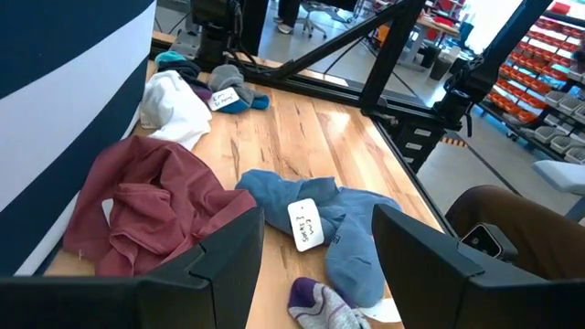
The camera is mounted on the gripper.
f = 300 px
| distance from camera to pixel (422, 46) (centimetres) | 517.5 |
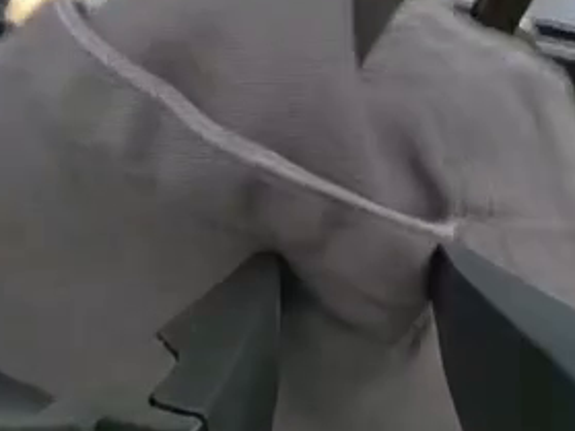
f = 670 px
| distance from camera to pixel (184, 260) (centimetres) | 11.5 |
